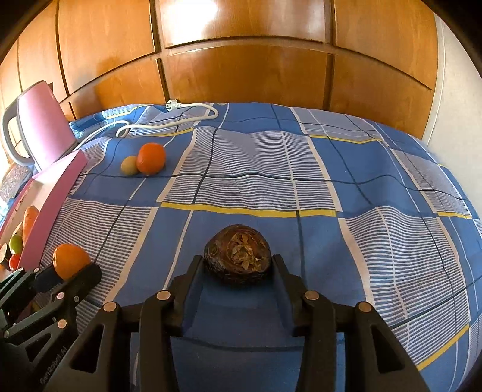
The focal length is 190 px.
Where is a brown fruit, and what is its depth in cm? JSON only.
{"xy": [238, 256], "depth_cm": 10.5}
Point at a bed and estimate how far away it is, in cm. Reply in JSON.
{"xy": [331, 181], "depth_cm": 17.6}
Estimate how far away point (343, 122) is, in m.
0.29
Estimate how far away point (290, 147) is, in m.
0.22
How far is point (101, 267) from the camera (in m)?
0.12
